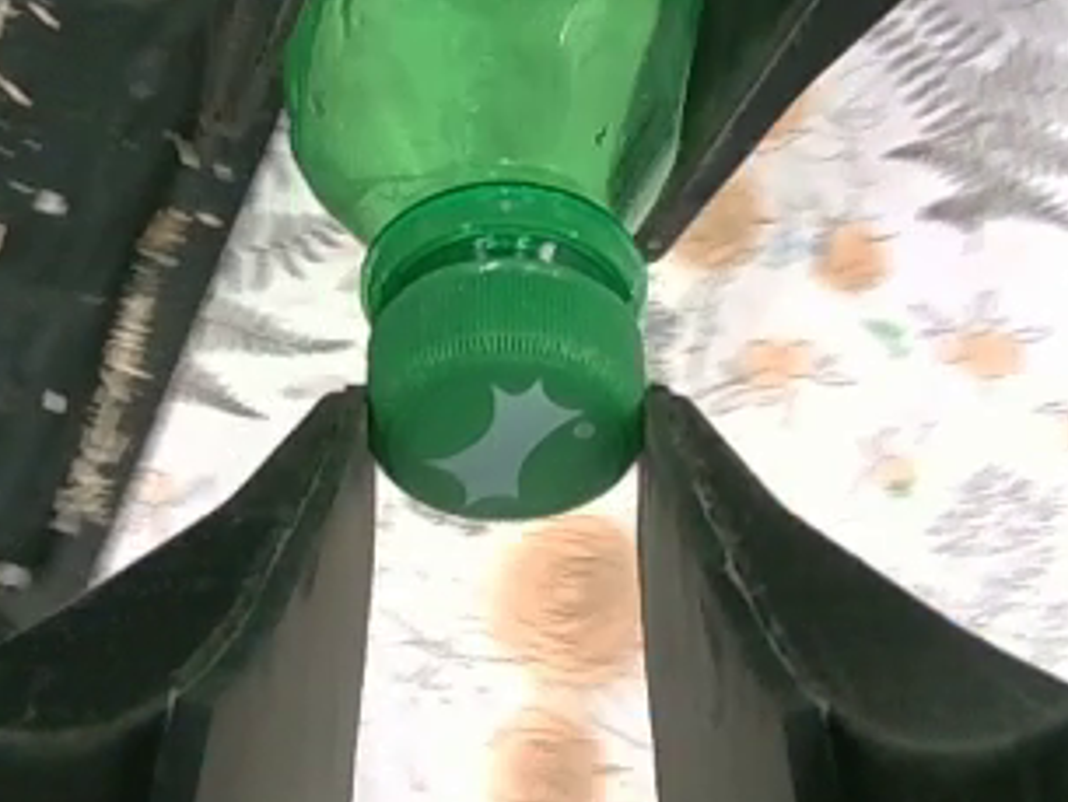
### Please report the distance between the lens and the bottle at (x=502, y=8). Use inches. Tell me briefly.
The bottle at (x=502, y=8) lies at roughly 6.5 inches from the camera.

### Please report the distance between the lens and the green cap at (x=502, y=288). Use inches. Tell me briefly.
The green cap at (x=502, y=288) lies at roughly 5.5 inches from the camera.

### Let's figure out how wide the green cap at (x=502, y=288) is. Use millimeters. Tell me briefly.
The span of the green cap at (x=502, y=288) from edge to edge is 28 millimeters.

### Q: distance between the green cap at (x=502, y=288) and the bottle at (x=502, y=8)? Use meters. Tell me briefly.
The distance of the green cap at (x=502, y=288) from the bottle at (x=502, y=8) is about 0.042 meters.

